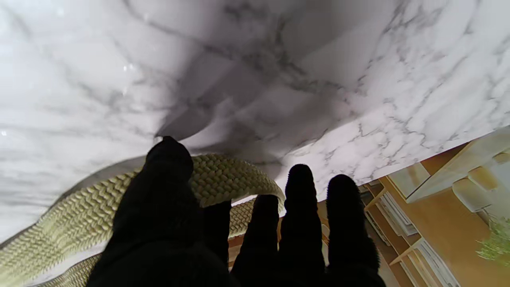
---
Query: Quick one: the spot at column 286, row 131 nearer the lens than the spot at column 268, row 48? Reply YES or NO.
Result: NO.
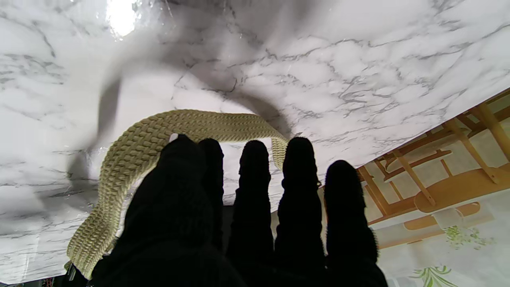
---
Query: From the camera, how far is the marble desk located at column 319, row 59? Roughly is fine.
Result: 17 cm.
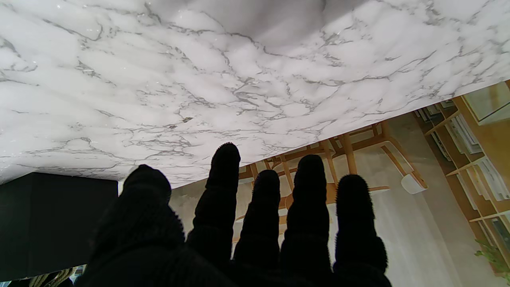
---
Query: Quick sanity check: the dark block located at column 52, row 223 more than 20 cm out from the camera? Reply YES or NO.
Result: YES.
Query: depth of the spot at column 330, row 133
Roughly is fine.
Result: 42 cm.
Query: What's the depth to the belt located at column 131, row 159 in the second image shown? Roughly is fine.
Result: 13 cm.
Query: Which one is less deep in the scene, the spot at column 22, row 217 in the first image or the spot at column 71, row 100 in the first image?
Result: The spot at column 71, row 100 in the first image.
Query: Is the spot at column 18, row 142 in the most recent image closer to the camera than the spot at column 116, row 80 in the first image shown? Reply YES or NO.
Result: NO.
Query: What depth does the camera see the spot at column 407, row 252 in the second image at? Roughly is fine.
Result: 51 cm.
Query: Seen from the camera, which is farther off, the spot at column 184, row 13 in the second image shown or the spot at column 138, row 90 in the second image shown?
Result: The spot at column 138, row 90 in the second image shown.
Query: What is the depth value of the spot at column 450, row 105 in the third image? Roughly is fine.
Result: 57 cm.
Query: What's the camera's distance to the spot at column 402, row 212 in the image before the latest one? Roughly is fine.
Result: 54 cm.
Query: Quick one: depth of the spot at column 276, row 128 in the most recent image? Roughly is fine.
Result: 34 cm.
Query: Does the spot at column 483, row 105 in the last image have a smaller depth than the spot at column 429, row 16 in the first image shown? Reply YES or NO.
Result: NO.
